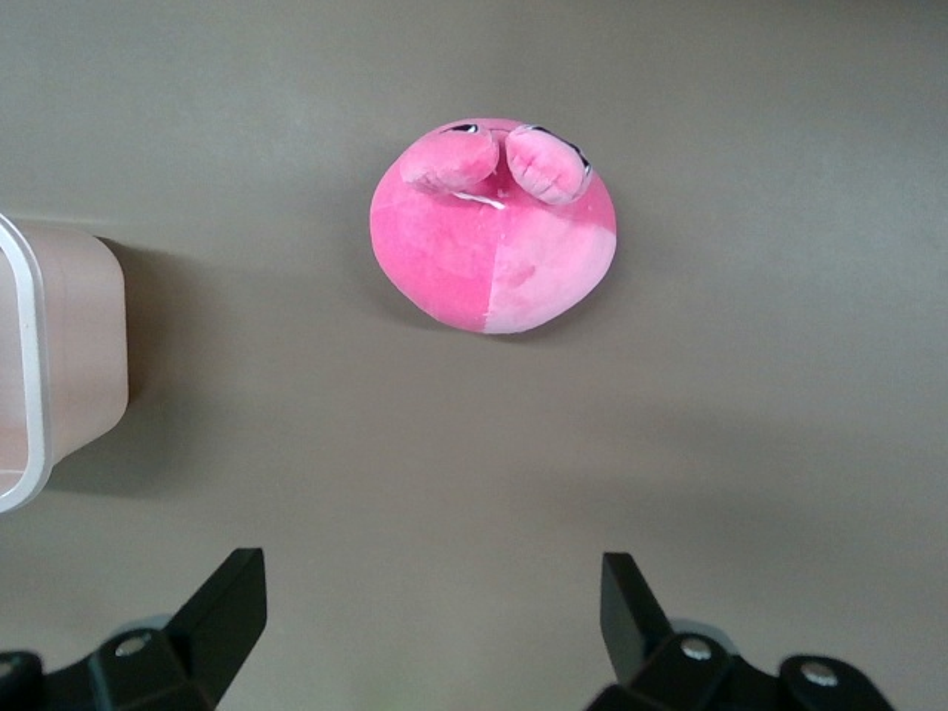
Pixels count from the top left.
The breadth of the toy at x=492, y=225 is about 16.5 cm.
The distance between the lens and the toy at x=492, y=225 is 37.8 cm.
